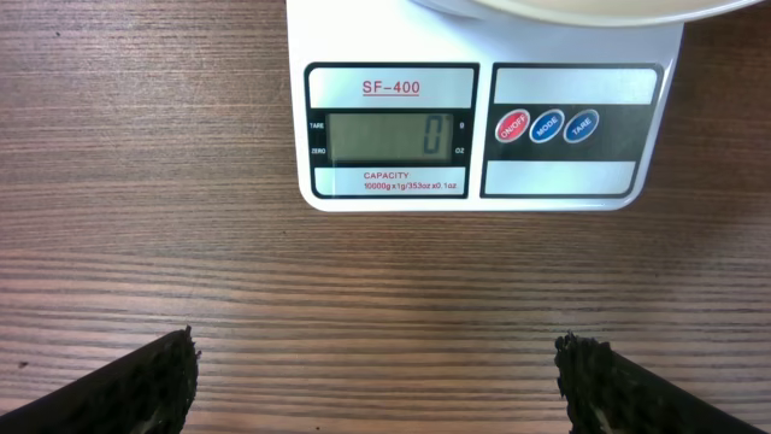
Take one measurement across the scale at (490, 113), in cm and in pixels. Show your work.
True size ≈ 15.2 cm
Edges: (293, 105), (664, 105)
Size in the image = 664 - 293 = 371 px
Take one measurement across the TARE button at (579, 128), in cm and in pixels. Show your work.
True size ≈ 1.6 cm
Edges: (567, 141), (596, 112)
Size in the image = √((596 - 567)² + (141 - 112)²) = 41 px
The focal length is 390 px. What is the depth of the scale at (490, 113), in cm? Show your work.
Distance from the camera = focal length · true size / size in the image = 390 · 15.2 / 371 = 16.0 cm
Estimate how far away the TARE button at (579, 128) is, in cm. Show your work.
Distance from the camera = focal length · true size / size in the image = 390 · 1.6 / 41 = 15.2 cm
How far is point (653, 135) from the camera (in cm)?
16.4
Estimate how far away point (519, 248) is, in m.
0.196
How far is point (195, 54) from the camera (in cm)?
16.9
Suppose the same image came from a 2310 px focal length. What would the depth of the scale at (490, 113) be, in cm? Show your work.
Distance from the camera = focal length · true size / size in the image = 2310 · 15.2 / 371 = 94.6 cm
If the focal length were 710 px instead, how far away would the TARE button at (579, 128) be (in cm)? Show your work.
Distance from the camera = focal length · true size / size in the image = 710 · 1.6 / 41 = 27.7 cm
